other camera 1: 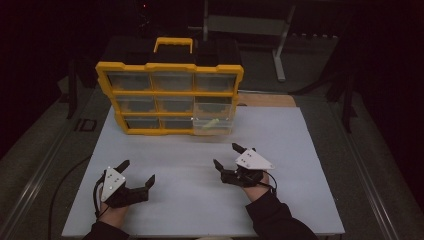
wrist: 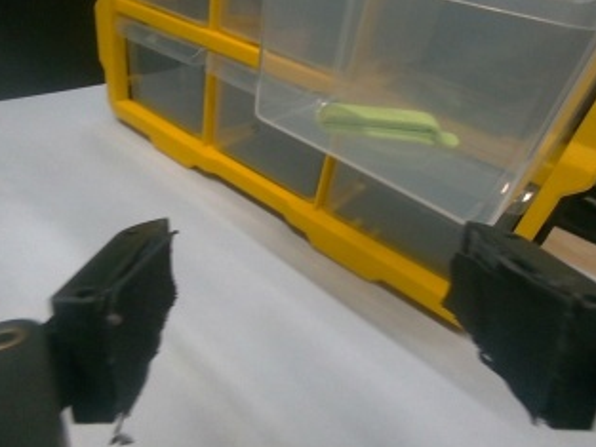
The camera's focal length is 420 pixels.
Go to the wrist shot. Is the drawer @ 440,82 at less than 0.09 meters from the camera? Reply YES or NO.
NO

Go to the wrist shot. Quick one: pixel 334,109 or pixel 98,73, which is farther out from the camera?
Pixel 98,73.

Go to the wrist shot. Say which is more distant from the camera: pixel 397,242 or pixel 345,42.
Looks like pixel 397,242.

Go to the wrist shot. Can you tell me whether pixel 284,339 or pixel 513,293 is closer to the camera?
That's pixel 513,293.

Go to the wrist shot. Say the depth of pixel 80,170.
About 0.340 meters from the camera.

